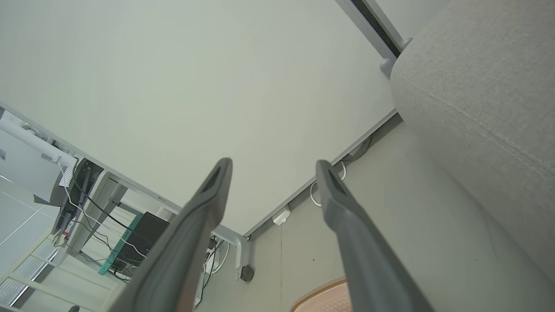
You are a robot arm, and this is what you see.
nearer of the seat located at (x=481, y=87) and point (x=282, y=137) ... seat located at (x=481, y=87)
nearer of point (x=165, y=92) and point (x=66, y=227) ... point (x=165, y=92)
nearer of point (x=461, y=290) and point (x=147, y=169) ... point (x=461, y=290)
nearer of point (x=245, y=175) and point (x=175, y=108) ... point (x=175, y=108)
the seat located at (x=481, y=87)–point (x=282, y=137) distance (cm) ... 60
